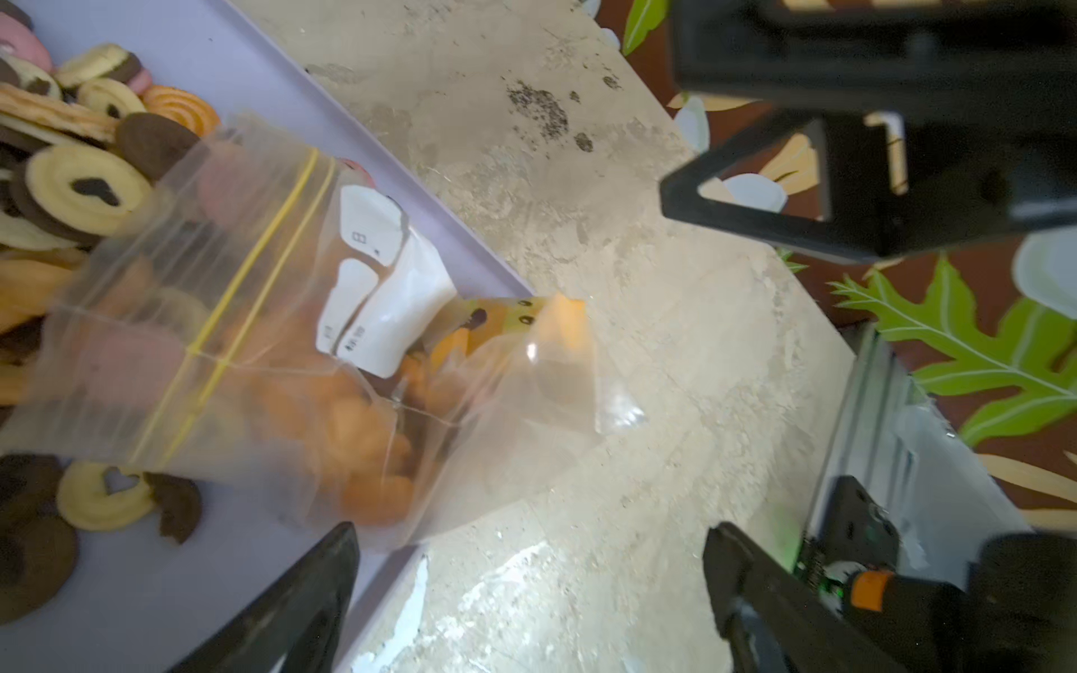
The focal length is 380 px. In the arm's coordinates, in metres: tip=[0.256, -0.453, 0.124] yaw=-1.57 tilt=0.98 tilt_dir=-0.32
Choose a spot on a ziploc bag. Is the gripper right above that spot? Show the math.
Ziploc bag: pixel (316, 314)
Going straight down, the gripper lands at: (445, 534)
Gap right in the image ≈ -0.063 m
Gap up in the image ≈ 0.056 m
Image right, in the arm's axes = (cos(yaw), sin(yaw)) = (cos(-1.57), sin(-1.57)) = (0.001, -1.000)
Image up, in the arm's axes = (-sin(yaw), cos(yaw)) = (1.000, 0.001)
Move = gap right × image right + gap up × image up = -0.063 × (0.001, -1.000) + 0.056 × (1.000, 0.001) = (0.056, 0.063) m
Target = tip + move = (0.256, -0.453) + (0.056, 0.063) = (0.312, -0.390) m
Distance to move = √(0.056² + 0.063²) = 0.084 m
Lined up (within 0.02 m)? 0.084 ≥ 0.02, so no
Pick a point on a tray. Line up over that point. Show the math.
Tray: pixel (147, 597)
Going straight down, the gripper lands at: (445, 534)
Gap right in the image ≈ -0.106 m
Gap up in the image ≈ -0.018 m
Image right, in the arm's axes = (cos(yaw), sin(yaw)) = (cos(-1.57), sin(-1.57)) = (0.001, -1.000)
Image up, in the arm's axes = (-sin(yaw), cos(yaw)) = (1.000, 0.001)
Move = gap right × image right + gap up × image up = -0.106 × (0.001, -1.000) + (-0.018) × (1.000, 0.001) = (-0.018, 0.106) m
Target = tip + move = (0.256, -0.453) + (-0.018, 0.106) = (0.238, -0.347) m
Distance to move = √((-0.018)² + 0.106²) = 0.108 m
Lined up before the move (within 0.02 m)? 0.108 ≥ 0.02, so no
